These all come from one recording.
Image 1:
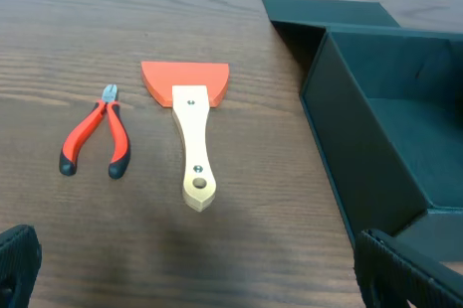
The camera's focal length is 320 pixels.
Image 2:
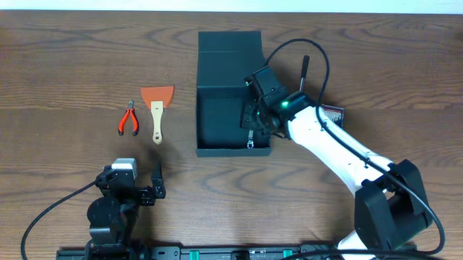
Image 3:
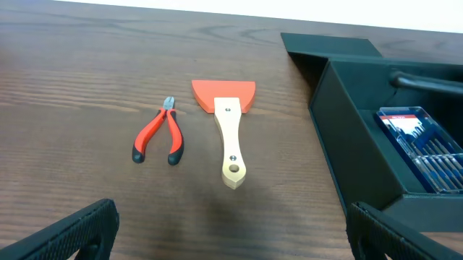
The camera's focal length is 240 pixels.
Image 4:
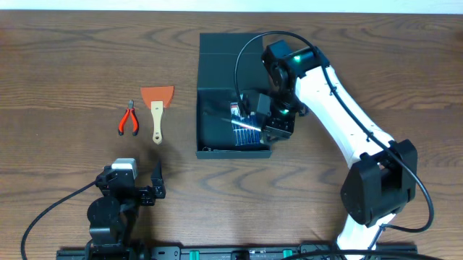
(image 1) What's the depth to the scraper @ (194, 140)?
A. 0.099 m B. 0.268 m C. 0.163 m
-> B.
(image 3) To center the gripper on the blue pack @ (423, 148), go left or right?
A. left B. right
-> B.
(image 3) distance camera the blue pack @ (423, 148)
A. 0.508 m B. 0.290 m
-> B.
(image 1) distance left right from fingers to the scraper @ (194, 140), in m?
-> 0.003 m to the left
